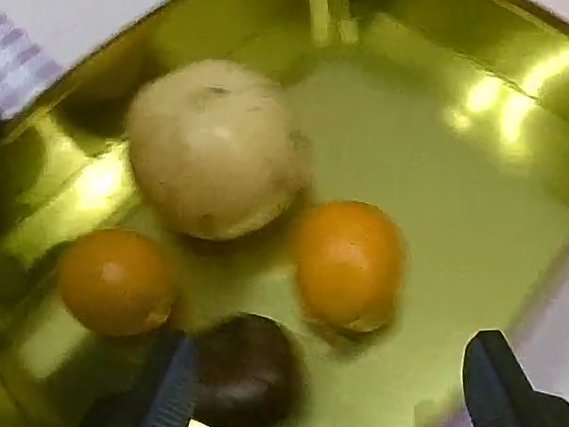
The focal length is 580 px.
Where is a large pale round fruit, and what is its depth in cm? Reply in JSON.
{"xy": [215, 143], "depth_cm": 18.0}
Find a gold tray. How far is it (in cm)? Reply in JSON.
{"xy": [445, 104], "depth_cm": 23.8}
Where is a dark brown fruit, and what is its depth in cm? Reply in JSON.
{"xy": [246, 355], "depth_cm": 15.7}
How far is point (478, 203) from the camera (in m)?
0.213
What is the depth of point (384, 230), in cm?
17.5
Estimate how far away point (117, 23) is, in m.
0.285
